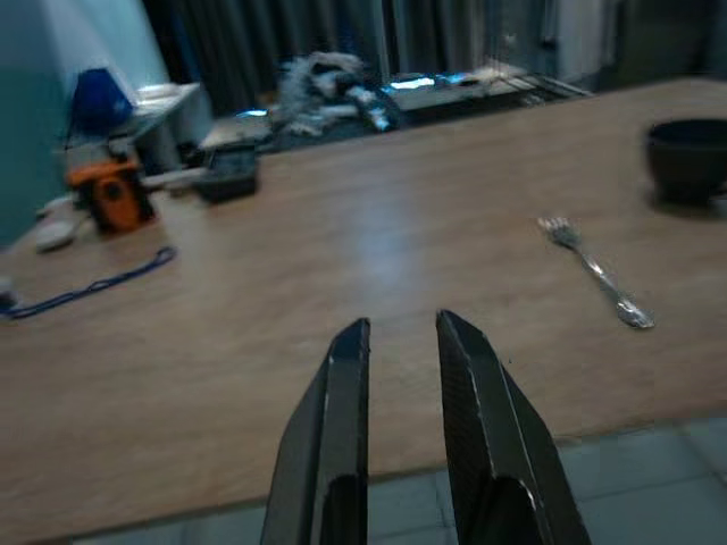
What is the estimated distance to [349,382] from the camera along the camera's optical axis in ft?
0.27

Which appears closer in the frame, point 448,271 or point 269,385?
point 269,385

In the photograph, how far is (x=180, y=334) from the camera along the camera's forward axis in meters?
0.39

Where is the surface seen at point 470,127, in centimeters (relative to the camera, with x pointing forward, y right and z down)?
(79.7, 17.3, -23.7)

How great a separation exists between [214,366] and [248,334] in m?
0.04

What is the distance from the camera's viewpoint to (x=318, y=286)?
419 millimetres

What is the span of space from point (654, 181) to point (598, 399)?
10.51 inches

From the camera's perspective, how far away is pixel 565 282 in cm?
35.9

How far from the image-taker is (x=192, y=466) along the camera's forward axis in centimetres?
27.3

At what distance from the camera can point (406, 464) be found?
24.8 cm

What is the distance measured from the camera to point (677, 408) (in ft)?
0.82

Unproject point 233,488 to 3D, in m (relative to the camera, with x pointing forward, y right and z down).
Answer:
(0.256, -0.075, 0.122)

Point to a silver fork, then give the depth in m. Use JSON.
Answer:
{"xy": [598, 274], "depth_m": 0.360}

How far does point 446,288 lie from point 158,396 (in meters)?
0.23

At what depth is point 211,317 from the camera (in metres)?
0.41

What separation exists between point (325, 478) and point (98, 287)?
50.7 cm

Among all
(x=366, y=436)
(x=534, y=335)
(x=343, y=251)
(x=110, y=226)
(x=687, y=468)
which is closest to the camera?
(x=366, y=436)

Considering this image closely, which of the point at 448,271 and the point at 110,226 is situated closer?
the point at 448,271
